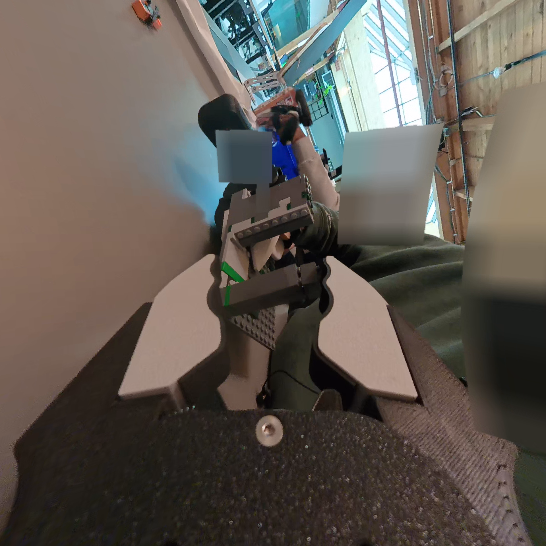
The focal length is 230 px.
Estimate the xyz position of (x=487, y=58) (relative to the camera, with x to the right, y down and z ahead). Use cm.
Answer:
(298.9, -299.3, 319.1)

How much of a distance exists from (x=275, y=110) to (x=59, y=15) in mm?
642

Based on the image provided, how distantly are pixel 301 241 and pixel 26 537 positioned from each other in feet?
1.142

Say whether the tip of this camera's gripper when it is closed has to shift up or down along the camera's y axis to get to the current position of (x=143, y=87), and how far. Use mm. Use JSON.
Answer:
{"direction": "up", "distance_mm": 185}

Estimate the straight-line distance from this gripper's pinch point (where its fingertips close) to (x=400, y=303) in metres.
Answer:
0.269

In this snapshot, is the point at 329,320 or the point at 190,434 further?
the point at 329,320

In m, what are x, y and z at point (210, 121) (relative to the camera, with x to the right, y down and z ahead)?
(-0.061, -0.150, 0.225)

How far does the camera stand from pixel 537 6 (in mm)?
2426

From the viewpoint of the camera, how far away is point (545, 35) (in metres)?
2.448

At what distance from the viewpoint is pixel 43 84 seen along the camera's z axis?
0.472ft

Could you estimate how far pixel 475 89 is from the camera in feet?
11.778

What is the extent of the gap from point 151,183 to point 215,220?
77mm

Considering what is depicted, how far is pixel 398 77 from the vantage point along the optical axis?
4734mm

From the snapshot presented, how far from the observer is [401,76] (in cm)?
468.0

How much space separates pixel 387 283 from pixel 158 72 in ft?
1.366

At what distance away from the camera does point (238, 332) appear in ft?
0.834

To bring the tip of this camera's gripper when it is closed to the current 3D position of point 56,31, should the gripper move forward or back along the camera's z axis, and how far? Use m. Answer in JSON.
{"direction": "forward", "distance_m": 0.022}

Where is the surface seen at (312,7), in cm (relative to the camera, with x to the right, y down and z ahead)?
(85.3, -570.8, 492.6)

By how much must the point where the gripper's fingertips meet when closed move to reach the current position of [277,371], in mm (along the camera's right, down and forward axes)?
(6, 128, 133)

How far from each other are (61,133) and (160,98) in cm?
16.3

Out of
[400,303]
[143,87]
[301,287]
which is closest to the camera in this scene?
[301,287]

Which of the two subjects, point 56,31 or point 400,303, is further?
point 400,303

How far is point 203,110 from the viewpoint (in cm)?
22.3

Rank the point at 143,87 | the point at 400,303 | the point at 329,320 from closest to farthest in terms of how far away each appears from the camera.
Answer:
the point at 329,320 → the point at 143,87 → the point at 400,303

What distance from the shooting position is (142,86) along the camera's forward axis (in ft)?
0.783

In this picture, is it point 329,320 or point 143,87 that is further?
point 143,87

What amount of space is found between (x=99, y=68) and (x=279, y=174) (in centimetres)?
18.4
